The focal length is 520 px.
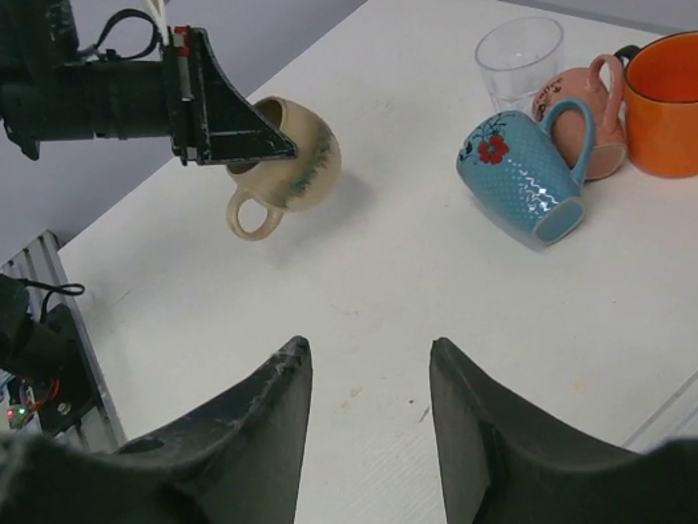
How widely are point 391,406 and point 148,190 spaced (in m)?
0.56

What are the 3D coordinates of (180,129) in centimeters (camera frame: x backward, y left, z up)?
(-39.7, 12.6, 9.8)

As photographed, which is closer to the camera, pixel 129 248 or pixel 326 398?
pixel 326 398

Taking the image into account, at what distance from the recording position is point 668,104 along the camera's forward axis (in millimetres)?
382

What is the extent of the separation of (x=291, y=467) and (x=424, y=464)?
30.0 centimetres

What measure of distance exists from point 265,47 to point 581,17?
1.677 feet

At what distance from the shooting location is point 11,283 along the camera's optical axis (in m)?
0.57

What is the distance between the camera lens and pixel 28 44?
0.34 m

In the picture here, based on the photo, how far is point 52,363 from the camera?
601 mm

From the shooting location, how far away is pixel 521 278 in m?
0.44

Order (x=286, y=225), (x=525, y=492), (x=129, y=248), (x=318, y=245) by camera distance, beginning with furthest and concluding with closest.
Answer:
1. (x=129, y=248)
2. (x=286, y=225)
3. (x=318, y=245)
4. (x=525, y=492)

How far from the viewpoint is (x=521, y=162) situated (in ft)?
1.39

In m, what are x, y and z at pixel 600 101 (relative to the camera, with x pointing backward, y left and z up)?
(-0.447, -0.221, 0.141)

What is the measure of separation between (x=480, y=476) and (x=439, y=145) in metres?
0.55

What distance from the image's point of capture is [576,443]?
0.237 ft

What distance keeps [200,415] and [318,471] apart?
355mm

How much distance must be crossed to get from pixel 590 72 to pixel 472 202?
0.15m

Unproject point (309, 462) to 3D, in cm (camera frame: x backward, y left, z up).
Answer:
(-42.2, 3.3, -16.6)

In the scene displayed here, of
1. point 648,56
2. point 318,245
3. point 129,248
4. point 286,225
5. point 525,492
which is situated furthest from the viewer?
point 129,248

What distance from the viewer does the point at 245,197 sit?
495 mm

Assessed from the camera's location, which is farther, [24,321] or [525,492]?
[24,321]

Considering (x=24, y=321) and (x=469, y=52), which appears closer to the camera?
(x=24, y=321)

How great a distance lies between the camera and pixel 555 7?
27.02 inches
